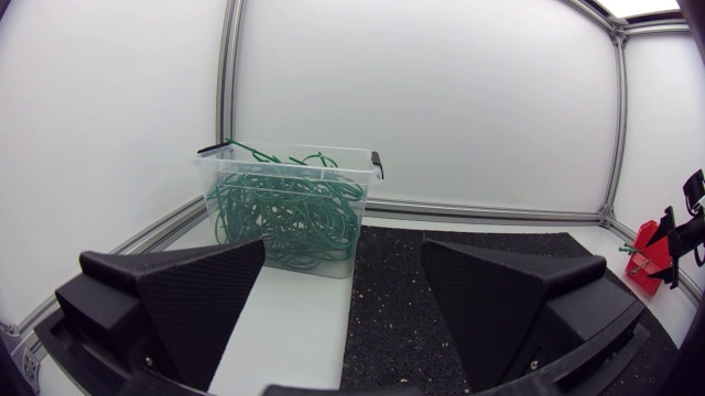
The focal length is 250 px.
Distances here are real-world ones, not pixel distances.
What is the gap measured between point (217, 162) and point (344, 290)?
0.259m

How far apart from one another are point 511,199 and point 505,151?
5.86 inches

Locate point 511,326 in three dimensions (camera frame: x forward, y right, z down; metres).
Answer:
(0.044, 0.043, 0.037)

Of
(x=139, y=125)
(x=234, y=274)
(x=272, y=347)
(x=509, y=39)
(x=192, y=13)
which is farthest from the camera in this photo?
(x=509, y=39)

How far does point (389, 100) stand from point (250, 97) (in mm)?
365

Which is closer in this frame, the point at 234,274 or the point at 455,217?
the point at 234,274

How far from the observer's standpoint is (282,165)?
0.997 feet

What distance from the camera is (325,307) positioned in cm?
29.8

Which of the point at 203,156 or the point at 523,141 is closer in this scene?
the point at 203,156

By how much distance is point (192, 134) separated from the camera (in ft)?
1.629

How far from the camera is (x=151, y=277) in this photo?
0.139ft

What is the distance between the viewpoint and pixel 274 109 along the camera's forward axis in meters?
0.619

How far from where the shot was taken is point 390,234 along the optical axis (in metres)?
0.491

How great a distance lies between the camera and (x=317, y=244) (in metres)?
0.348

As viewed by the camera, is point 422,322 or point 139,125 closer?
point 422,322

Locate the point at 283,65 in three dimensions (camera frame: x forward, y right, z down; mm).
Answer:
(586, -151, -295)

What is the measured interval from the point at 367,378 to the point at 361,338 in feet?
0.183

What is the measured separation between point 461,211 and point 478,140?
19.4 centimetres

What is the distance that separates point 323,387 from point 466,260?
215 mm

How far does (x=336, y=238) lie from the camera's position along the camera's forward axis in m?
0.342

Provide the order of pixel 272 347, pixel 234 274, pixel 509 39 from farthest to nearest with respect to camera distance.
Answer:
pixel 509 39 → pixel 272 347 → pixel 234 274

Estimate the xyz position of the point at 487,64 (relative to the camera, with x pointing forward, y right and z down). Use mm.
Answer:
(525, 382, -303)

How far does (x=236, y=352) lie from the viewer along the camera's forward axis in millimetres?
205
